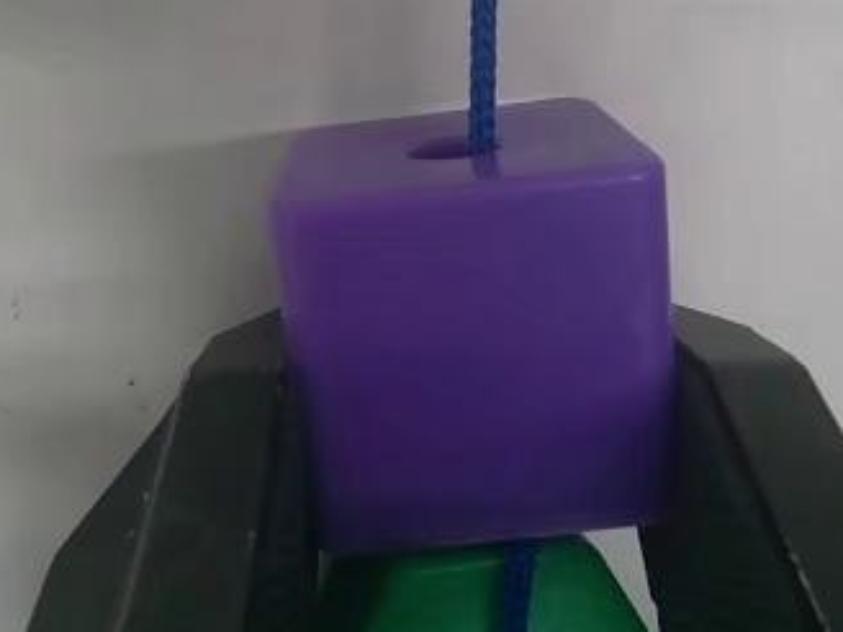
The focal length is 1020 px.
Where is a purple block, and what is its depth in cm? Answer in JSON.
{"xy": [474, 304], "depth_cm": 7.4}
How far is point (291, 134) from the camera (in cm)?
9.6
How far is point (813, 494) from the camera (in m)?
0.065
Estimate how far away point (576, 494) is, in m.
0.078
